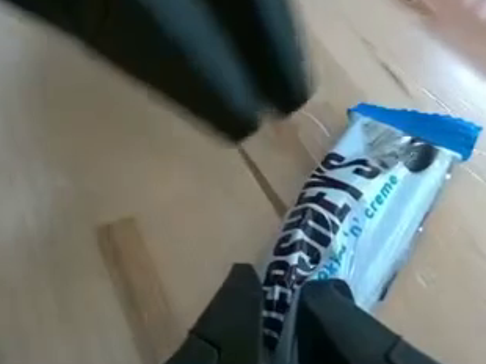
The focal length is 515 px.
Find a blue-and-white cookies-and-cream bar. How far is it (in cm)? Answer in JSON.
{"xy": [350, 218], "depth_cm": 10.7}
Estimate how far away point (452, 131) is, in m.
0.121
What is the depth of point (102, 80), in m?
0.131
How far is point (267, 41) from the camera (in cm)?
9.3
